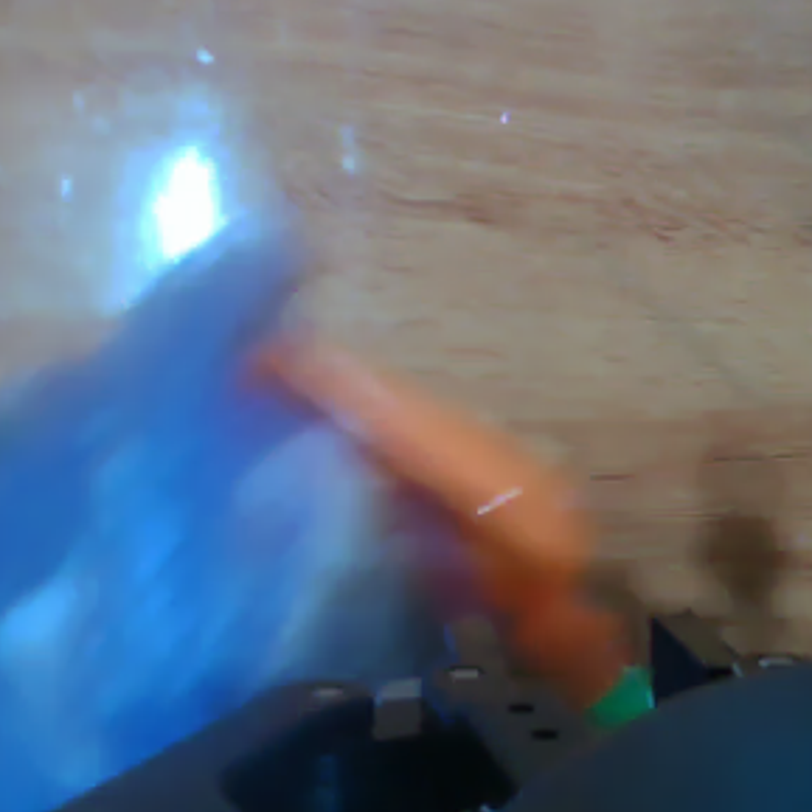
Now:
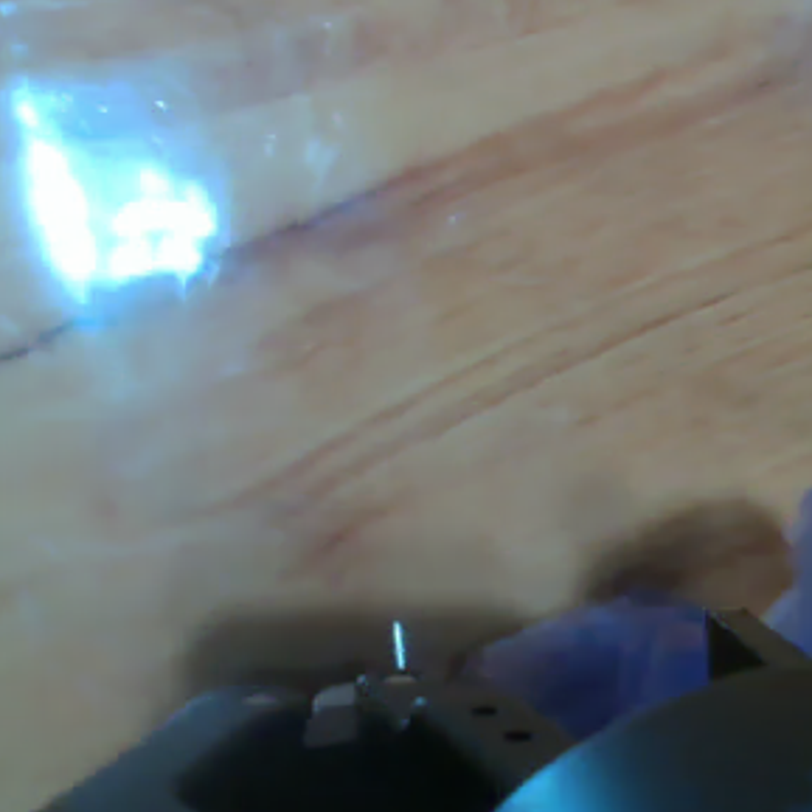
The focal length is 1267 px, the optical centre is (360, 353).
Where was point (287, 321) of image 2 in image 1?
out of view
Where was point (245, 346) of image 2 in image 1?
out of view
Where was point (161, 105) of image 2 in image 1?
out of view
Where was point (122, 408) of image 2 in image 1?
out of view
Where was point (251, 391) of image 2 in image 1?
out of view
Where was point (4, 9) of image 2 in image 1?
out of view
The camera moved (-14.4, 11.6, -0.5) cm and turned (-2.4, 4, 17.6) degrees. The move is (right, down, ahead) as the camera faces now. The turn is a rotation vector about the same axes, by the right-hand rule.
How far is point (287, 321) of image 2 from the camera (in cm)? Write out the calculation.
In image 1: out of view, so can't triangulate
Depth by eye ≈ 38.9 cm
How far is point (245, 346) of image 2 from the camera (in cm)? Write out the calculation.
In image 1: out of view, so can't triangulate
Depth by eye ≈ 38.7 cm
